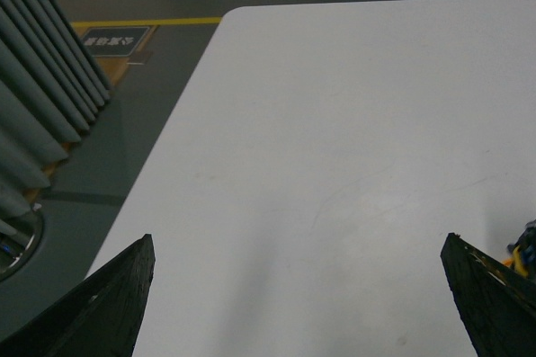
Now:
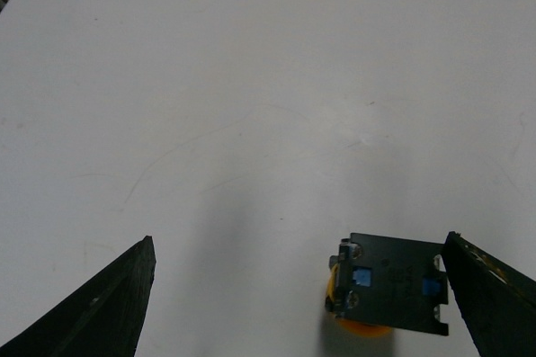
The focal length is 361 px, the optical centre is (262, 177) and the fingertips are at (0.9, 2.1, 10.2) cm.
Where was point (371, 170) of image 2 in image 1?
[501, 197]
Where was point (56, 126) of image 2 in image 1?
[241, 177]
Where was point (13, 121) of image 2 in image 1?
[206, 175]
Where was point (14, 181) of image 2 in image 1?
[217, 217]
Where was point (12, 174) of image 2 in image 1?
[214, 212]
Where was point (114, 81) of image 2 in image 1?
[280, 144]
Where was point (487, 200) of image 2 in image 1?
out of view
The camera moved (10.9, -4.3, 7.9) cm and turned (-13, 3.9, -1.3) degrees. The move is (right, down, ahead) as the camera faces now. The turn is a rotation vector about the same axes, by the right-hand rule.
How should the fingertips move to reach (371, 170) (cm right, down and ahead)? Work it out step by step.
In image 1: (501, 197)
Lens distortion: small
Without the rotation = (501, 197) rotated by (13, -3.9, 1.3) degrees = (470, 120)
Disparity in x = 470 − 371 = 99 px
Pixels from centre = 470 − 262 = 208 px
Depth = (focal length × move right − pixels from centre × move ahead) / disparity = (361 × 10.9 − 208 × 7.9) / 99 = (3934.9 − 1643.2) / 99 = 2291.7 / 99 = 23.1 cm
Right of the camera = (x − centre x) × depth / focal length = (371 − 262) × 23.1 / 361 = 7.0 cm
Down from the camera = (y − centre y) × depth / focal length = (170 − 177) × 23.1 / 361 = -0.4 cm
From the fingertips = (right, down, depth) − fingertips = (7.0, -0.4, 23.1) − (0.9, 2.1, 10.2) = (6.1, -2.5, 12.9) cm
If I closed now, would that point be between the fingertips? no
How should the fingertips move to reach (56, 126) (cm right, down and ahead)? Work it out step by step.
In image 1: (241, 177)
Lens distortion: small
Without the rotation = (241, 177) rotated by (13, -3.9, 1.3) degrees = (216, 93)
Disparity in x = 216 − 56 = 160 px
Pixels from centre = 216 − 262 = -46 px
Depth = (focal length × move right − pixels from centre × move ahead) / disparity = (361 × 10.9 − (-46) × 7.9) / 160 = (3934.9 − (-363.4)) / 160 = 4298.3 / 160 = 26.9 cm
Right of the camera ≈ -15.6 cm
Down from the camera ≈ -3.8 cm
From the fingertips = (right, down, depth) − fingertips = (-15.6, -3.8, 26.9) − (0.9, 2.1, 10.2) = (-16.5, -5.9, 16.7) cm
If I closed now, would that point be between the fingertips? no
